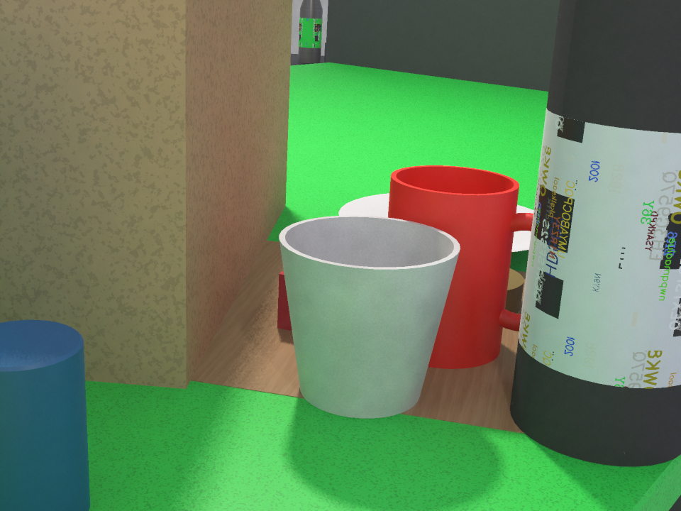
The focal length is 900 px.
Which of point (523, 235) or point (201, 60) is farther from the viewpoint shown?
point (523, 235)

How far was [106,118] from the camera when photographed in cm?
42.6

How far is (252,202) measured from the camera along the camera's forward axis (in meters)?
0.64

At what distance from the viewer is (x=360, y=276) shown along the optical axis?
0.41m

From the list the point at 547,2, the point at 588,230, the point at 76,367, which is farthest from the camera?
the point at 547,2

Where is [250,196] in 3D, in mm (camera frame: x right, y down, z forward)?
(-63, -41, 627)

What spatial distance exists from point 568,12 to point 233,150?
0.23 metres

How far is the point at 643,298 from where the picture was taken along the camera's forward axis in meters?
0.39

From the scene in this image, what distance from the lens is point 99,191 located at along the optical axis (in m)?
0.44

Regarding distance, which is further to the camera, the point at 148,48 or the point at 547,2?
the point at 547,2

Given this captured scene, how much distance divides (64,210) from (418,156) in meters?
0.68

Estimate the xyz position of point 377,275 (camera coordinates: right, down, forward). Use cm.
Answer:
(1.7, 0.9, 40.8)

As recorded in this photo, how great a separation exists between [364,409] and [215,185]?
154 mm

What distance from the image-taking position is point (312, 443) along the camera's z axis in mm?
419

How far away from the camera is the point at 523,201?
2.910 feet

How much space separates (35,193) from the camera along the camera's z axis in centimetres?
44.0

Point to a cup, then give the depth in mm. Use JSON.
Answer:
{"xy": [365, 309], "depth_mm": 416}

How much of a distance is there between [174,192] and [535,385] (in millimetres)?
196
